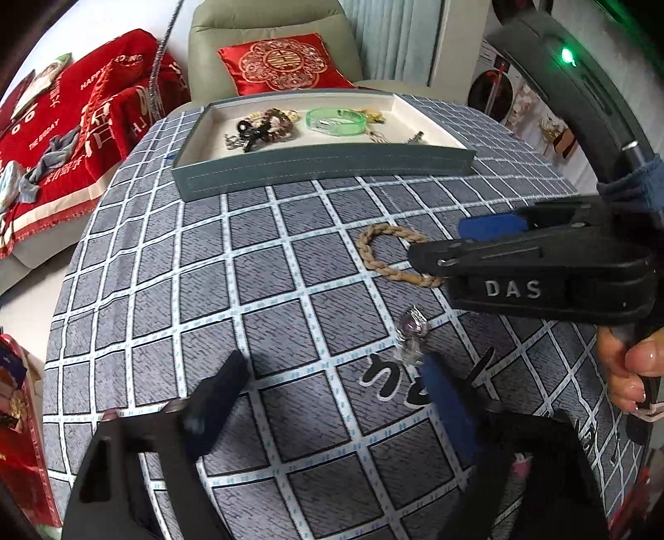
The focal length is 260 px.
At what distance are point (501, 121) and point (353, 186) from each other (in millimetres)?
2065

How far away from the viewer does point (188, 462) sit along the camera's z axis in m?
0.044

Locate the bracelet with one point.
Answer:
(386, 254)

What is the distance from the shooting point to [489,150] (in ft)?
1.010

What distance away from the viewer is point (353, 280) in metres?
0.152

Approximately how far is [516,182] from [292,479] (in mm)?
381

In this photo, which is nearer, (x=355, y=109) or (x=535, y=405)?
(x=535, y=405)

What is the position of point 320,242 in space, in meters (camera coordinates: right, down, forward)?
(-0.010, -0.027, 0.167)

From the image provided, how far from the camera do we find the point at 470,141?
316 millimetres

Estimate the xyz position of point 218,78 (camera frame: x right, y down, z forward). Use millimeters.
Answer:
(-451, -795, 675)

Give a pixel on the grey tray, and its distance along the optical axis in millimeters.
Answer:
(324,166), 198 millimeters

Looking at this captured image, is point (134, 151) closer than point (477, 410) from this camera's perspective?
No

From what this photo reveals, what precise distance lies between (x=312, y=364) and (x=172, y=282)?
0.105 meters

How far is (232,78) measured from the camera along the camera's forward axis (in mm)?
640

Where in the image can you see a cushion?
[282,62]

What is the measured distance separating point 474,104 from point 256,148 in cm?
165.6

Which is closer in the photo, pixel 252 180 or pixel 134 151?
pixel 252 180

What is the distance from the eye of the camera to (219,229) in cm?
16.9

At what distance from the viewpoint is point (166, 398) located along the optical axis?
104mm

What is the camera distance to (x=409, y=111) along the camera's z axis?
11.91 inches
